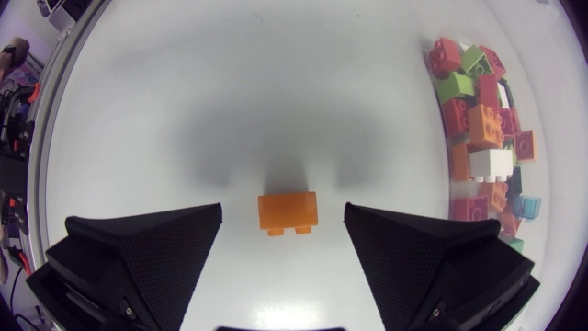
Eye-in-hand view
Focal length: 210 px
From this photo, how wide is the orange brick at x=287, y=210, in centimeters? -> 1.8 cm
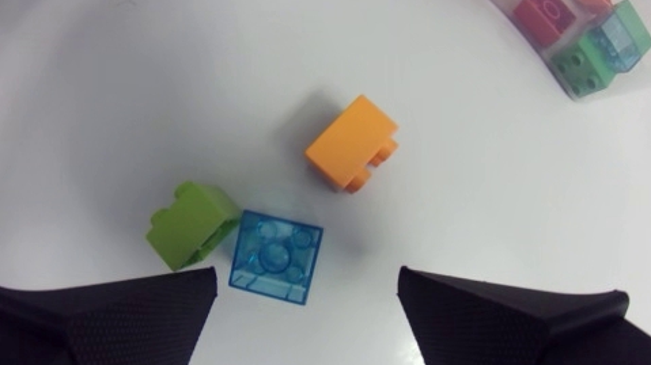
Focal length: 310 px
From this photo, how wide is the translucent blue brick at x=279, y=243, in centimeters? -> 3.1 cm
